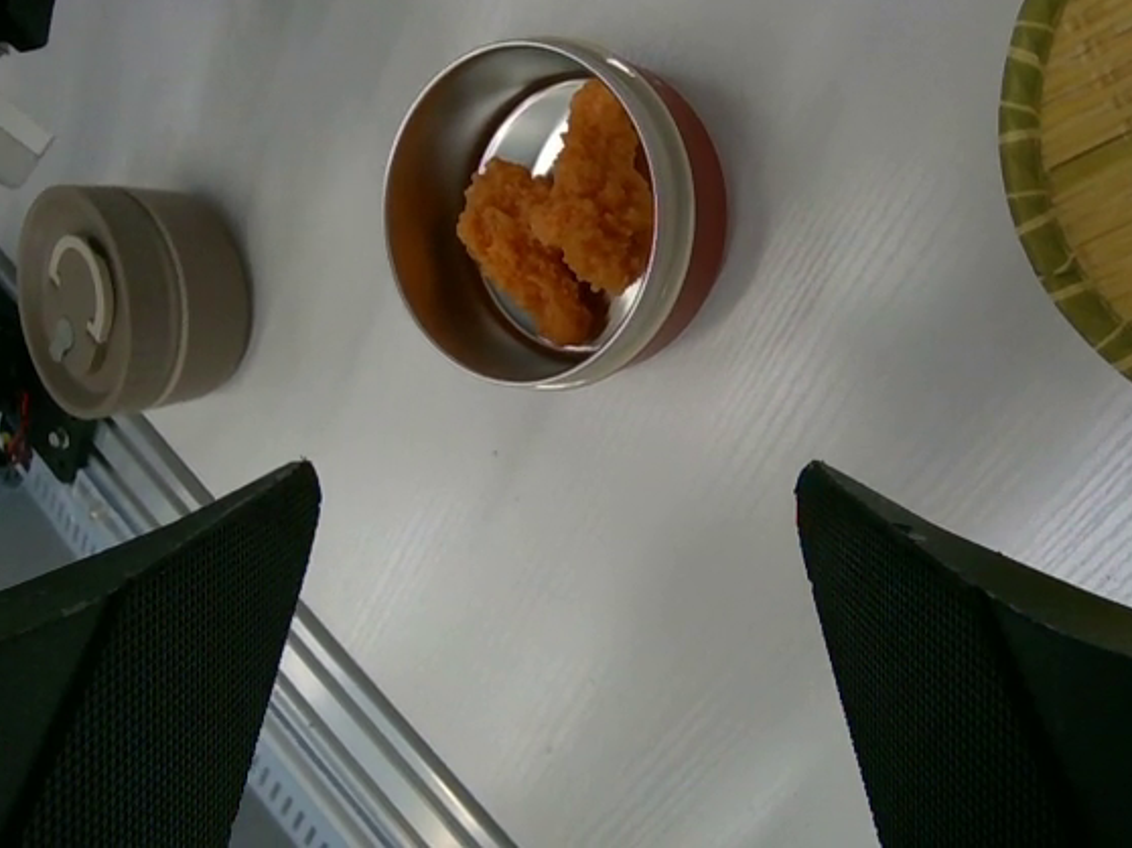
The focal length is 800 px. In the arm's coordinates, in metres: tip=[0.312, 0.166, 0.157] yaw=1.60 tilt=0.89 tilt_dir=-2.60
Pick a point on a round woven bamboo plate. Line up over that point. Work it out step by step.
Round woven bamboo plate: pixel (1110, 98)
Going straight down, the gripper lands at: (772, 383)
Gap right in the picture ≈ 0.090 m
Gap up in the picture ≈ 0.083 m
Picture right, in the arm's axes = (cos(yaw), sin(yaw)) = (cos(1.60), sin(1.60)) = (-0.029, 1.000)
Picture up, in the arm's axes = (-sin(yaw), cos(yaw)) = (-1.000, -0.029)
Move = gap right × picture right + gap up × picture up = 0.090 × (-0.029, 1.000) + 0.083 × (-1.000, -0.029) = (-0.086, 0.088) m
Target = tip + move = (0.312, 0.166) + (-0.086, 0.088) = (0.226, 0.254) m
Length of the move = √((-0.086)² + 0.088²) = 0.123 m
Lined up before the move (within 0.02 m)? 0.123 ≥ 0.02, so no
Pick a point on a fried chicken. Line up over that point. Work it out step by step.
Fried chicken: pixel (528, 270)
Going straight down, the gripper lands at: (772, 383)
Gap right in the picture ≈ -0.076 m
Gap up in the picture ≈ 0.037 m
Picture right, in the arm's axes = (cos(yaw), sin(yaw)) = (cos(1.60), sin(1.60)) = (-0.029, 1.000)
Picture up, in the arm's axes = (-sin(yaw), cos(yaw)) = (-1.000, -0.029)
Move = gap right × picture right + gap up × picture up = -0.076 × (-0.029, 1.000) + 0.037 × (-1.000, -0.029) = (-0.035, -0.077) m
Target = tip + move = (0.312, 0.166) + (-0.035, -0.077) = (0.277, 0.089) m
Length of the move = √((-0.035)² + (-0.077)²) = 0.085 m
Lined up before the move (within 0.02 m)? 0.085 ≥ 0.02, so no
